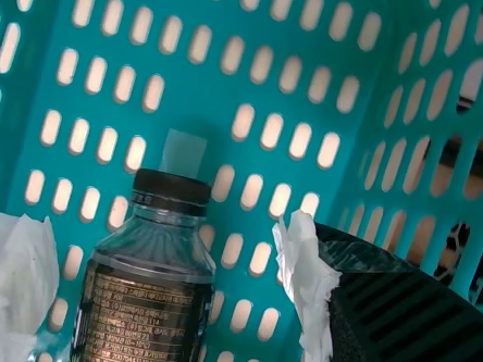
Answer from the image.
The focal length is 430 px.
If the photo were rotated 180 degrees, which side would the teal basket near (15, 97) end up on, right or left?
[1] left
[2] right

2

Compared with the spot now at the image centre, does the black cap near (158, 189) slip out of the picture later or earlier when the camera turns left?
[1] earlier
[2] later

2

